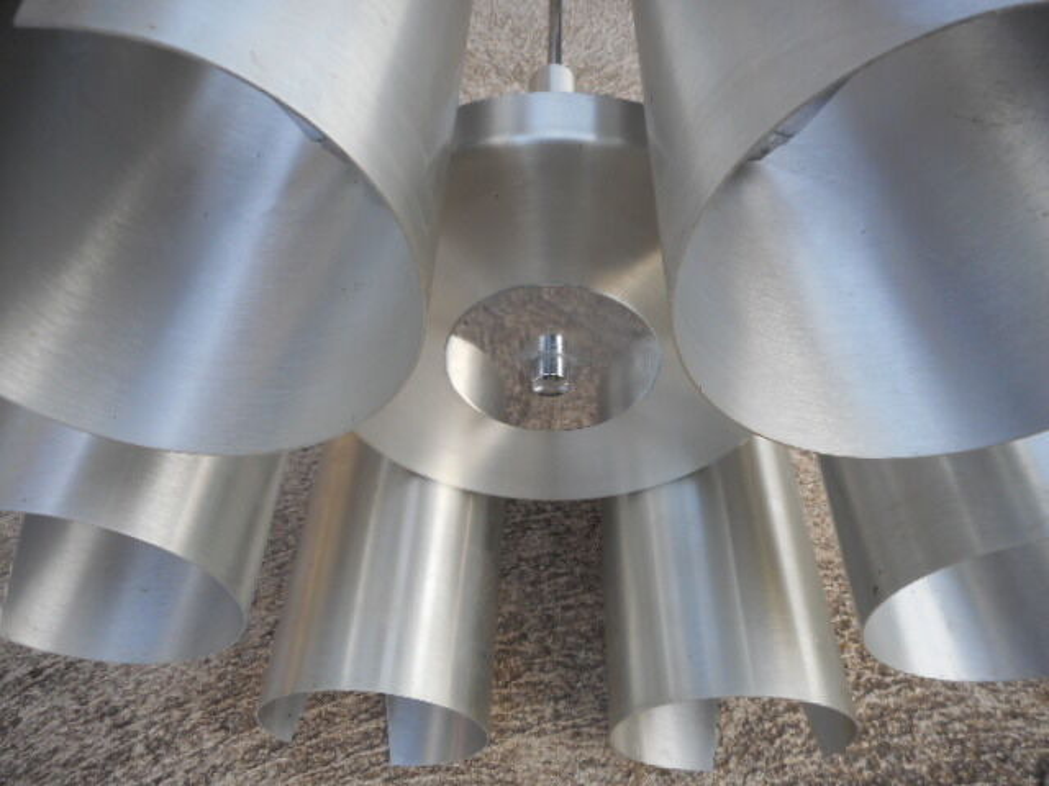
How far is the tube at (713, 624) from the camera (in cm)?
38.1
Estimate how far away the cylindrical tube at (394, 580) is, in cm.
39.1
